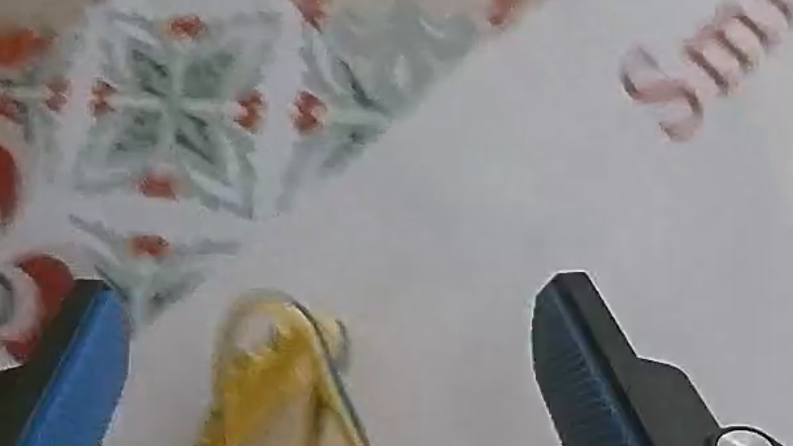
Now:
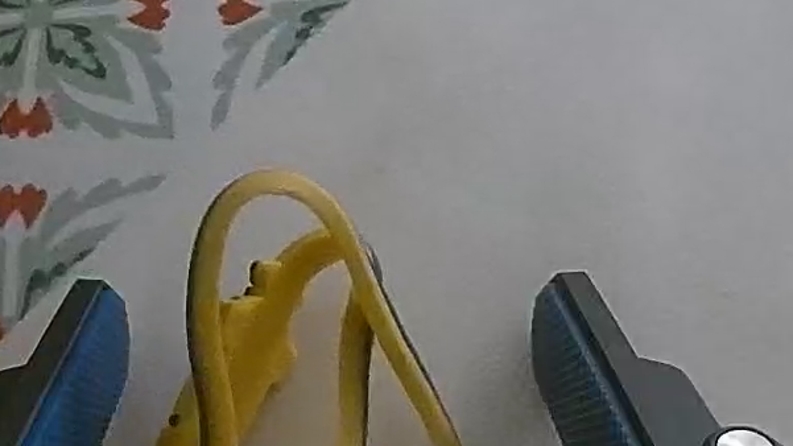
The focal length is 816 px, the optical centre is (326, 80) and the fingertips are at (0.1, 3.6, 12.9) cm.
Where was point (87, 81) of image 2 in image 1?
[201, 163]
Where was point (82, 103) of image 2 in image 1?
[196, 180]
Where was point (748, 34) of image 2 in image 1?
[696, 198]
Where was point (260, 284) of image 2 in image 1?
[276, 344]
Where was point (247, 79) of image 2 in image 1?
[307, 181]
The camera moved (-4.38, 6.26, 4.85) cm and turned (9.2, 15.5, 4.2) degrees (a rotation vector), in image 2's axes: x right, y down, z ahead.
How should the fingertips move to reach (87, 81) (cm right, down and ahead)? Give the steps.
Same point in image 1: (201, 163)
Lens distortion: small
Without the rotation = (201, 163) rotated by (-9.2, -15.5, -4.2) degrees = (-37, 331)
Parallax in y = 331 - 81 = 250 px
Pixels from centre = 331 - 80 = 251 px
Depth = (focal length * move down - pixels from centre * move ahead) / parallax = (816 * 6.26 - 251 * 4.85) / 250 = (5108.16 - 1217.35) / 250 = 3890.81 / 250 = 15.6 cm
Right of the camera = (x - centre x) * depth / focal length = (87 - 326) * 15.6 / 816 = -4.6 cm
Down from the camera = (y - centre y) * depth / focal length = (81 - 80) * 15.6 / 816 = 0.0 cm
Offset = (right, down, depth) - fingertips = (-4.6, 0.0, 15.6) - (0.1, 3.6, 12.9) = (-4.7, -3.6, 2.7) cm
Between the fingers? no
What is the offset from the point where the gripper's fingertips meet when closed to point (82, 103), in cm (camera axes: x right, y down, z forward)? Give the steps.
Same point in image 1: (196, 180)
Lens distortion: small
Without the rotation = (196, 180) rotated by (-9.2, -15.5, -4.2) degrees = (-42, 352)
Parallax in y = 352 - 103 = 249 px
Pixels from centre = 352 - 80 = 272 px
Depth = (focal length * move down - pixels from centre * move ahead) / parallax = (816 * 6.26 - 272 * 4.85) / 249 = (5108.16 - 1319.2) / 249 = 3788.96 / 249 = 15.2 cm
Right of the camera: about -4.7 cm
Down from the camera: about 0.4 cm
Offset = (right, down, depth) - fingertips = (-4.7, 0.4, 15.2) - (0.1, 3.6, 12.9) = (-4.8, -3.2, 2.3) cm
Between the fingers? no
